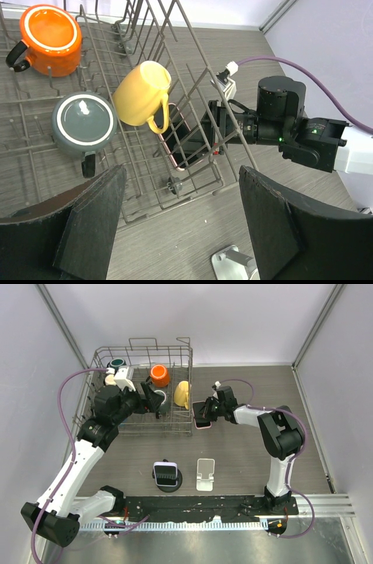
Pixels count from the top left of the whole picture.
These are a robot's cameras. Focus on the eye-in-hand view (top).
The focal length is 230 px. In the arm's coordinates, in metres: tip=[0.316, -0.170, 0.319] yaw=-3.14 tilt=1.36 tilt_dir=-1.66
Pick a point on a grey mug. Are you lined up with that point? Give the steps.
Grey mug: at (84, 122)
Spot straight below the gripper: (111, 221)
Offset right in the image ≈ -0.071 m
Offset up in the image ≈ 0.108 m
Image right, in the arm's axes = (cos(yaw), sin(yaw)) = (cos(-3.14), sin(-3.14)) = (-1.000, -0.002)
Image up, in the arm's axes = (-sin(yaw), cos(yaw)) = (0.002, -1.000)
Move = offset right · image right + offset up · image up = -0.071 · (-1.000, -0.002) + 0.108 · (0.002, -1.000) = (0.071, -0.108) m
New position = tip + move = (0.316, -0.170) + (0.071, -0.108) = (0.387, -0.278) m
Distance to move = √(0.071² + (-0.108)²) = 0.129 m
Lined up (within 0.02 m)? 0.129 ≥ 0.02, so no
